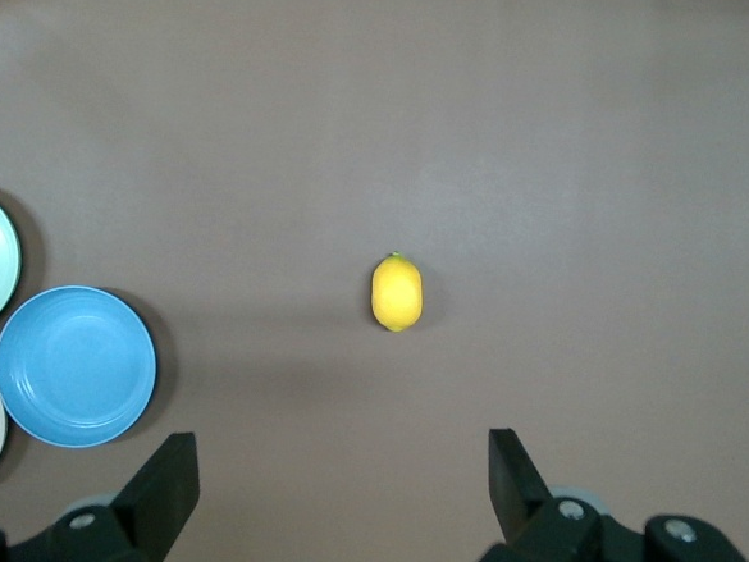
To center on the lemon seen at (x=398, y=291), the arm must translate right.
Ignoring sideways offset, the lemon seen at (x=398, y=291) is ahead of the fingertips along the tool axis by 15.5 inches.
